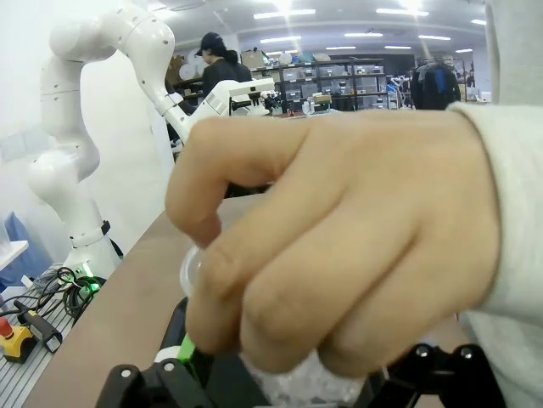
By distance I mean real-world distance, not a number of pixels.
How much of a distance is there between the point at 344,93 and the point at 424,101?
6.721 ft

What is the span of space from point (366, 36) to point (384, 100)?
133.0cm

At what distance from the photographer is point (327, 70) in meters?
5.173

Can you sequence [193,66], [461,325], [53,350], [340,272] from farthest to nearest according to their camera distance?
1. [193,66]
2. [53,350]
3. [461,325]
4. [340,272]

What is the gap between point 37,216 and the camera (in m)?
1.788

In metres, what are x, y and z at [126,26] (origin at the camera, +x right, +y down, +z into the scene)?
(-0.295, -0.378, 0.488)

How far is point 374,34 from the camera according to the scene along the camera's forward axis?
4909 mm

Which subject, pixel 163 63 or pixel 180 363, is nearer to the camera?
pixel 180 363

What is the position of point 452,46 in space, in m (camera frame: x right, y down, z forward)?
(3.765, -3.465, 4.880)

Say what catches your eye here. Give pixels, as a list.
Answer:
- cup [191,270]

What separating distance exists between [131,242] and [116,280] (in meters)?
1.488

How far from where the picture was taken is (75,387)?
30.1cm

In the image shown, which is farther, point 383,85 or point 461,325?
point 383,85

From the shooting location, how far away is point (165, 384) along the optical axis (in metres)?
0.083

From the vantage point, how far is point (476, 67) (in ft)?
16.015

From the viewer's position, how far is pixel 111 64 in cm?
141.6

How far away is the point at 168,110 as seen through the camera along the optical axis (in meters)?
0.585

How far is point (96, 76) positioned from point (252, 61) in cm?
404.1
